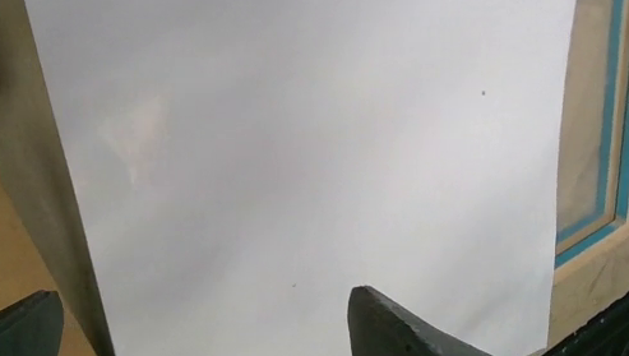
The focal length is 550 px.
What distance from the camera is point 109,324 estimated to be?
241 millimetres

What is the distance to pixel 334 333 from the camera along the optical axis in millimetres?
323

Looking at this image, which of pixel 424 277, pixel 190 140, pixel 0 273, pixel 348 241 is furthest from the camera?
pixel 424 277

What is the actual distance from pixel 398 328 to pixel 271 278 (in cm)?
17.8

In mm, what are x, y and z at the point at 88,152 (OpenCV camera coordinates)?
(-91, -10, 212)

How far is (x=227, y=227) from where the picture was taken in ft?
0.85

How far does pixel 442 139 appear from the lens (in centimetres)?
32.1

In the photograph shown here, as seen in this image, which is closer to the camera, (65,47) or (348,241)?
(65,47)

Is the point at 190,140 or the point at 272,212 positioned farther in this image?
the point at 272,212

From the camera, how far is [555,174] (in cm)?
38.9

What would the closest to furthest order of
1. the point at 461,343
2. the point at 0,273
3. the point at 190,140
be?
the point at 461,343 < the point at 0,273 < the point at 190,140

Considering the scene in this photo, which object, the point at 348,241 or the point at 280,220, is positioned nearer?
the point at 280,220

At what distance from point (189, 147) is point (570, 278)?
13.84 inches

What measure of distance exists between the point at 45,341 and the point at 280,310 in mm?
180

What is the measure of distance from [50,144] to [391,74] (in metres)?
0.17

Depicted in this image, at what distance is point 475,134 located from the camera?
334 mm

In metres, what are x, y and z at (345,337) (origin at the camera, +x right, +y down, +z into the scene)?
(0.017, 0.096, 0.330)

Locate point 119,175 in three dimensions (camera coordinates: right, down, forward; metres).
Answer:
(-0.082, -0.001, 0.222)

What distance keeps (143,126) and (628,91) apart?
32.2cm

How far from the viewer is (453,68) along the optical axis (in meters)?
0.31

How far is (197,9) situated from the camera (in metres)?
0.22

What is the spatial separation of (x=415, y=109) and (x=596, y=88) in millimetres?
152

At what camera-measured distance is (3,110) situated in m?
0.19
